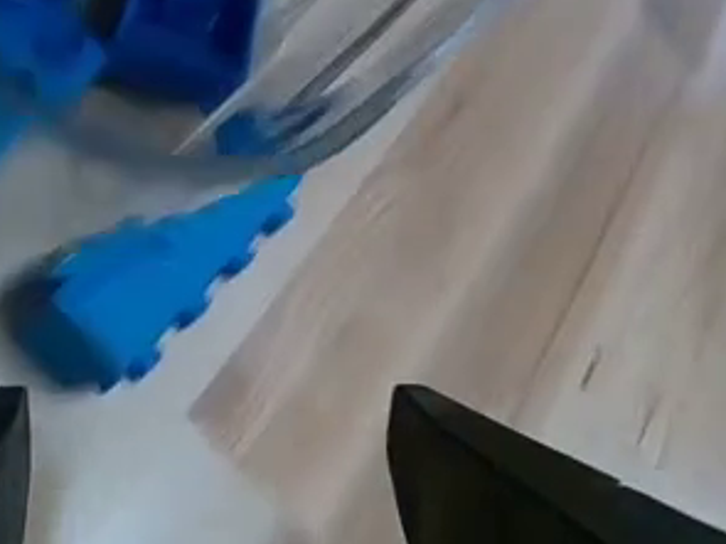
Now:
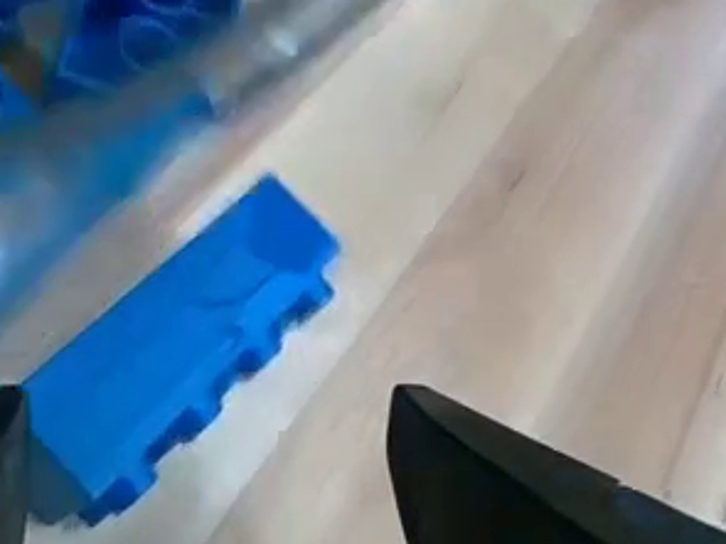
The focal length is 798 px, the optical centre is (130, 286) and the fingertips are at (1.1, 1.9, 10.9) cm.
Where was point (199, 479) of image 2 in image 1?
[200, 344]
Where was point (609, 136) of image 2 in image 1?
[530, 78]
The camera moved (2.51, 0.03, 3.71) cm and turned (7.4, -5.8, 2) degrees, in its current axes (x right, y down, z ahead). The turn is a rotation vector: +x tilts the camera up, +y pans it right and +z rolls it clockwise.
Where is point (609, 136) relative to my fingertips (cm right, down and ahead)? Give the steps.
Match in image 1: (530, 78)
Lens distortion: small, but the shift is too small to rely on once the turn is undone
Estimated depth ~ 22.3 cm
Right of the camera = (x - centre x) * depth / focal length = (609 - 130) * 22.3 / 798 = 13.4 cm
Down from the camera = (y - centre y) * depth / focal length = (136 - 286) * 22.3 / 798 = -4.2 cm
Offset = (right, down, depth) - fingertips = (13.4, -4.2, 22.3) - (1.1, 1.9, 10.9) = (12.3, -6.1, 11.4) cm
Between the fingers? no
